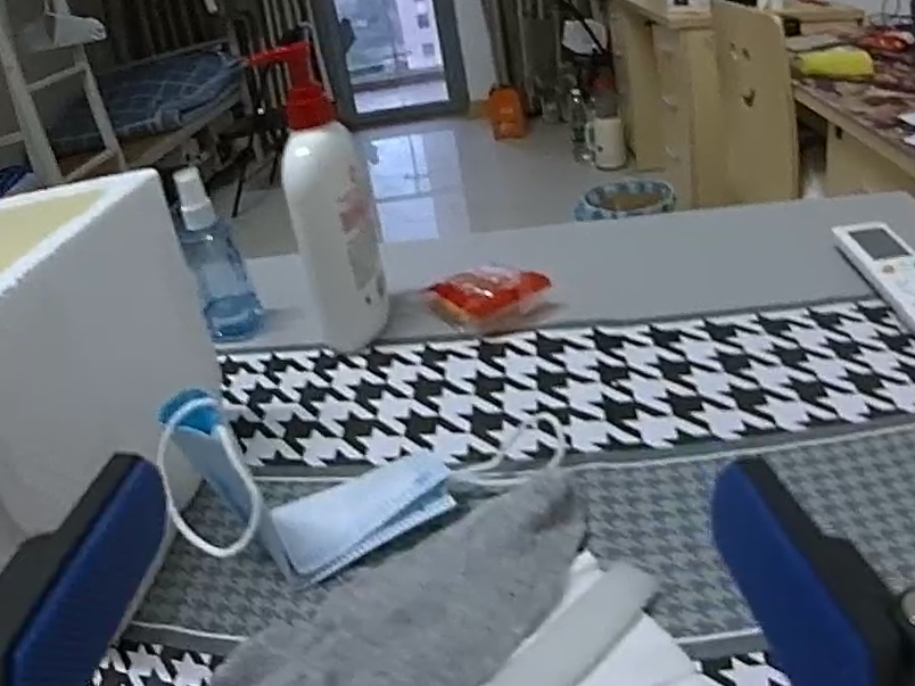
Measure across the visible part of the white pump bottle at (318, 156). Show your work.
Real size ≈ 19.9 cm
Edge pixels: (291, 44), (365, 344)
Size in pixels = √((365 - 291)² + (344 - 44)²) = 309 px
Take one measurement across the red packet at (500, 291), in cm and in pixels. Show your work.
Real size ≈ 8.0 cm
Edge pixels: (435, 308), (548, 280)
Size in pixels = √((548 - 435)² + (308 - 280)²) = 116 px
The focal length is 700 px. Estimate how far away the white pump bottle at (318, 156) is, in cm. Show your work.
Distance = focal length · real size / size in pixels = 700 · 19.9 / 309 = 45.1 cm
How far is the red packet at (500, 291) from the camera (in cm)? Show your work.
Distance = focal length · real size / size in pixels = 700 · 8.0 / 116 = 48.3 cm
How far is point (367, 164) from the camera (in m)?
3.496
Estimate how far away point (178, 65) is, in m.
3.485
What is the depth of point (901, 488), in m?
0.261
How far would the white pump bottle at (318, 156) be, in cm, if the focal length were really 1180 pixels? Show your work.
Distance = focal length · real size / size in pixels = 1180 · 19.9 / 309 = 76.0 cm
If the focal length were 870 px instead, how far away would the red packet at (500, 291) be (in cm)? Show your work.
Distance = focal length · real size / size in pixels = 870 · 8.0 / 116 = 60.0 cm
